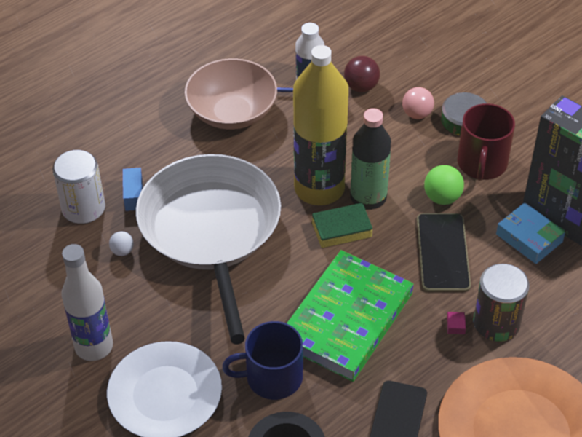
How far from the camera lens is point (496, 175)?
7.106 ft

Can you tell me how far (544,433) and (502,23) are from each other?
914 millimetres

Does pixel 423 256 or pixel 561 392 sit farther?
pixel 423 256

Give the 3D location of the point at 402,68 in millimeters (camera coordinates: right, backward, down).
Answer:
(210, -2352, -283)

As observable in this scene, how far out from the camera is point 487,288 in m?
1.88

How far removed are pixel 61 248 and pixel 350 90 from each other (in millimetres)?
617

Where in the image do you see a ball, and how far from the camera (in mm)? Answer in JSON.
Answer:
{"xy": [418, 103], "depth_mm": 2223}

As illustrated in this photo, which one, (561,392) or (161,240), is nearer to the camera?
(561,392)

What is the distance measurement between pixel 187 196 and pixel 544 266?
0.61 meters

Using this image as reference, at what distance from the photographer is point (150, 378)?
1.91 meters

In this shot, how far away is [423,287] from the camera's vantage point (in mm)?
2011

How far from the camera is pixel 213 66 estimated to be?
2.29 m

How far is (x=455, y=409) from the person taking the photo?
185.8 centimetres

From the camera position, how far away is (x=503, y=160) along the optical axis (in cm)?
214.5

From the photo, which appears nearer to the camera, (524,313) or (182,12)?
(524,313)

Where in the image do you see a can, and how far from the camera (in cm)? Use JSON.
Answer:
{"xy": [78, 186], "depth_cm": 203.7}

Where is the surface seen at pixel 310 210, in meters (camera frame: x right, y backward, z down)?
(0.033, -2.126, -0.013)

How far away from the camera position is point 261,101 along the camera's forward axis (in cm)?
228.0

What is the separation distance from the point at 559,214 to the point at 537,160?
0.11m
